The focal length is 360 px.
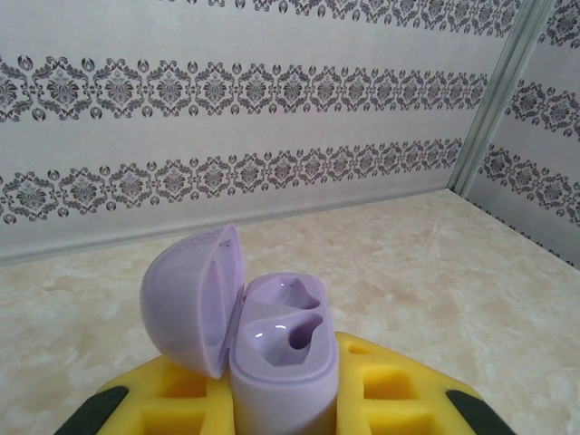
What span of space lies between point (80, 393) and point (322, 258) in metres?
0.34

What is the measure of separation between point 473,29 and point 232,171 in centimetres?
49.3

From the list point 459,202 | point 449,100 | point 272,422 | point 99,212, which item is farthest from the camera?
point 459,202

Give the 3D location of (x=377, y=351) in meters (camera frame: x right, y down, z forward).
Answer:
(0.020, 0.028, 0.076)

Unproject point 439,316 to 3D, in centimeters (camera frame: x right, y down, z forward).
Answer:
(20.1, 12.4, 45.9)

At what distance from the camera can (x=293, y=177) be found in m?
0.62

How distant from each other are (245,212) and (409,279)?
0.936 ft

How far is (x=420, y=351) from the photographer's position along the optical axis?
0.41 metres

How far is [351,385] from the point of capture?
2.52 inches

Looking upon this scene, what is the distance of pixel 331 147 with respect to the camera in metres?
0.62

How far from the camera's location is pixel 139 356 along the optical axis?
0.36m

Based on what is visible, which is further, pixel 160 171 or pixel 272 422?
pixel 160 171

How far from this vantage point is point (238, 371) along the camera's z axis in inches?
2.41

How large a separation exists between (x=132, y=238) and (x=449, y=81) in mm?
624

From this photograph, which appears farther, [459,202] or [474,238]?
[459,202]

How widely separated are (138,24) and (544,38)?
0.69 metres

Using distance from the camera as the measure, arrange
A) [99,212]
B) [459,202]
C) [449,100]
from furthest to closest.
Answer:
1. [459,202]
2. [449,100]
3. [99,212]

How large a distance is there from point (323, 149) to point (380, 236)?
178 mm

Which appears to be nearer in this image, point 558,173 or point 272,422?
point 272,422

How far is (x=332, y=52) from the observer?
0.53 meters

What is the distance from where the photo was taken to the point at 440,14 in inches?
22.63

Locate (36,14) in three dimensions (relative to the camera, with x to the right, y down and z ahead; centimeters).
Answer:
(-25.3, -21.1, 36.2)

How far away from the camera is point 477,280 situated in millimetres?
530
